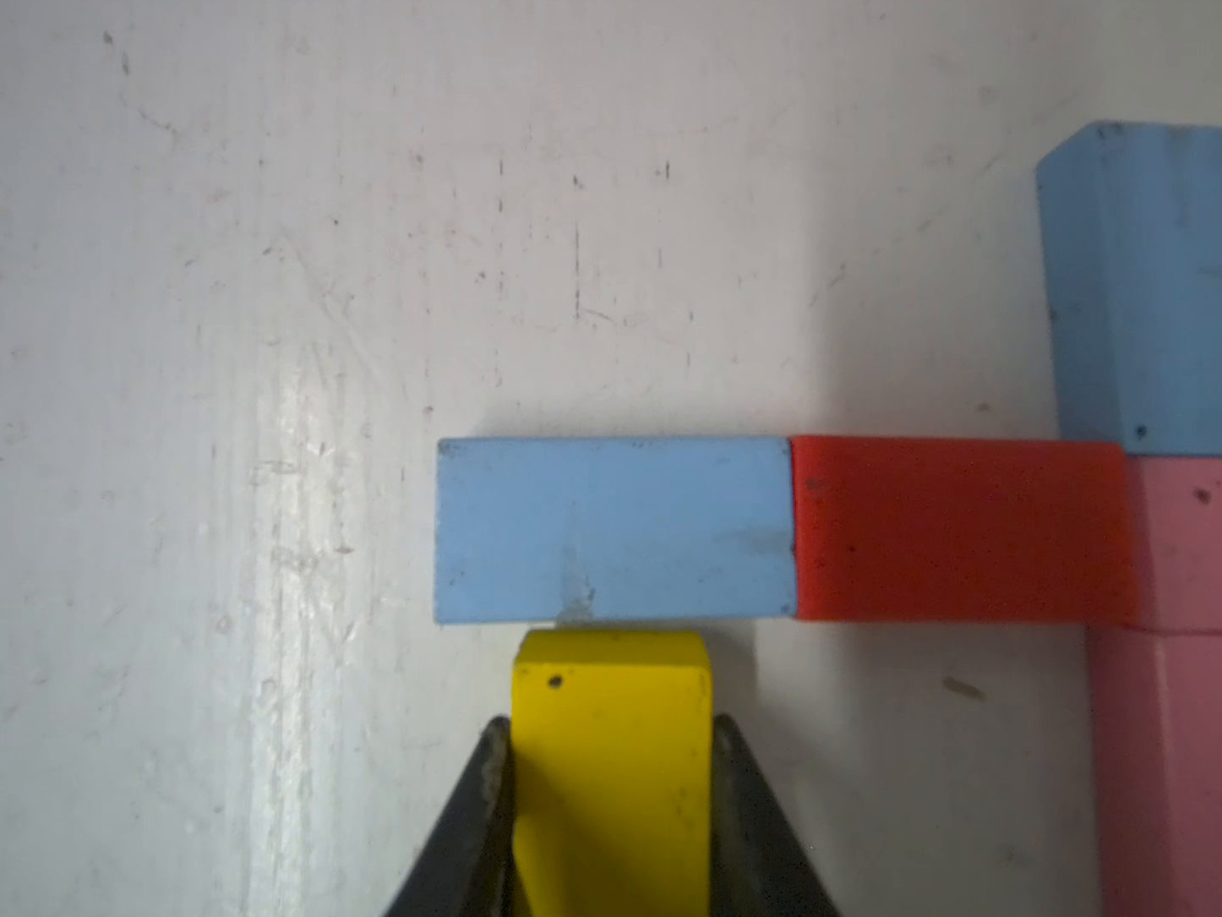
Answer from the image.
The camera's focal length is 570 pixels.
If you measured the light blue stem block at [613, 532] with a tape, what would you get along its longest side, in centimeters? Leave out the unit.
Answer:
6.1
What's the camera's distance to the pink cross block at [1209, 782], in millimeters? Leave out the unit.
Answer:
97
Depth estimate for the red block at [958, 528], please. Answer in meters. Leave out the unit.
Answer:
0.100
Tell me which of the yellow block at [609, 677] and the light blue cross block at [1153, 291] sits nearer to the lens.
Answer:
yellow block
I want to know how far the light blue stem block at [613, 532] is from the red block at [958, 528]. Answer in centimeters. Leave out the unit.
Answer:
6.1
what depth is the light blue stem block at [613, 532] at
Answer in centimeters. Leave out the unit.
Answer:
9.7
